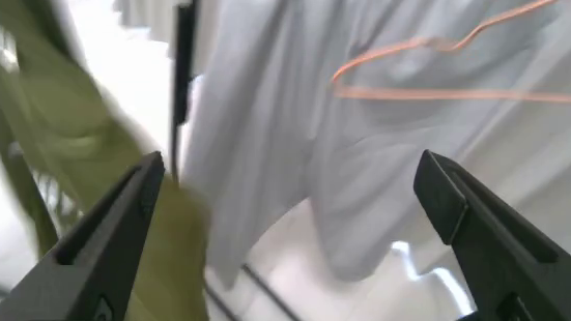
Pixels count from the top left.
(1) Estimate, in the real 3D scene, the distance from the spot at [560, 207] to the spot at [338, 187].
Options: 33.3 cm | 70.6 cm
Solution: 70.6 cm
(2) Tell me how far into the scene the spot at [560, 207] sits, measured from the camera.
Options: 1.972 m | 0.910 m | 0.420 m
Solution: 0.910 m
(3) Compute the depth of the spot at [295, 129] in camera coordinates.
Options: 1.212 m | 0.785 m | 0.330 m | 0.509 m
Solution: 0.509 m
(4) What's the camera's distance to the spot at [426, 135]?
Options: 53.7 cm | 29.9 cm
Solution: 53.7 cm
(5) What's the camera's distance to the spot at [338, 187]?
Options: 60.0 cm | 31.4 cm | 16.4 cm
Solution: 60.0 cm
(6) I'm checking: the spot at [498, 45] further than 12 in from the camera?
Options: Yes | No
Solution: Yes
